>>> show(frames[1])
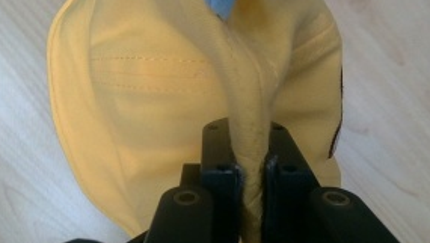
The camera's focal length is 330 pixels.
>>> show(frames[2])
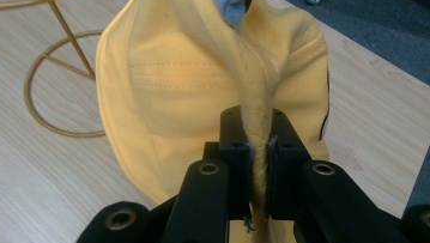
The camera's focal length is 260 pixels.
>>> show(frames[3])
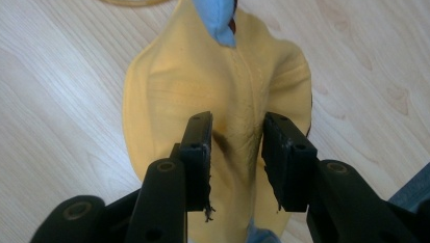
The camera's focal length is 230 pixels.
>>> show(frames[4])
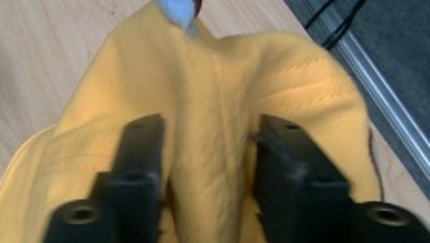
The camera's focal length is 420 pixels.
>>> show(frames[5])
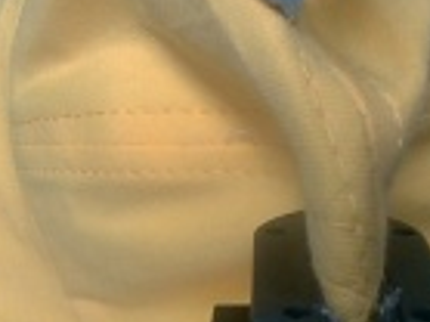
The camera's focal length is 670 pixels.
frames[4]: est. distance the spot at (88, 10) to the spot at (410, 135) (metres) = 1.067
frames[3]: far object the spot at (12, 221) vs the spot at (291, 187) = spot at (12, 221)
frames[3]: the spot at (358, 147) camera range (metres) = 0.248
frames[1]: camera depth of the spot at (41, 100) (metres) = 0.222
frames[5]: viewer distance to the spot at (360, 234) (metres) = 0.086
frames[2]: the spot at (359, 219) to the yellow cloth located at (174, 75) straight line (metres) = 0.104
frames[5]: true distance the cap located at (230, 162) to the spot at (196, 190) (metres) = 0.009
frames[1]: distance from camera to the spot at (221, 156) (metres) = 0.086
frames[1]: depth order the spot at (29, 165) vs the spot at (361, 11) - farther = spot at (361, 11)
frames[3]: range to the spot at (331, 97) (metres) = 0.242
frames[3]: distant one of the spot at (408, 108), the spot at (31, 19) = spot at (408, 108)
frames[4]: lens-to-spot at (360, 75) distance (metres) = 1.288
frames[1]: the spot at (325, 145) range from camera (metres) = 0.147
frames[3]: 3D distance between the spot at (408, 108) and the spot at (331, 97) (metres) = 0.094
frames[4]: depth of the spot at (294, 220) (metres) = 0.077
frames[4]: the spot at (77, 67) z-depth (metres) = 0.414
